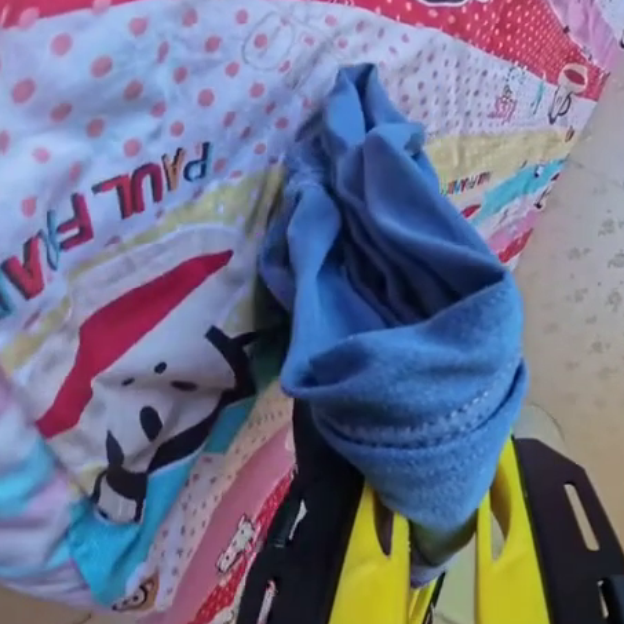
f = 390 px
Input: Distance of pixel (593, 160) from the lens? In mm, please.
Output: Roughly 1093mm.
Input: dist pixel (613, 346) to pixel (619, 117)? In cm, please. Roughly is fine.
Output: Somewhere around 91cm.
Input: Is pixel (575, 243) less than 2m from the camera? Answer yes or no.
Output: Yes.
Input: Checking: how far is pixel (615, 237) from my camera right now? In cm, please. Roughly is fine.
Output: 113cm or so.
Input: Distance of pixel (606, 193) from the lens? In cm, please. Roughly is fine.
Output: It's 110cm away.
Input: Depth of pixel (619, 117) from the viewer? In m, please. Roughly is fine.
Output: It's roughly 0.98m from the lens.
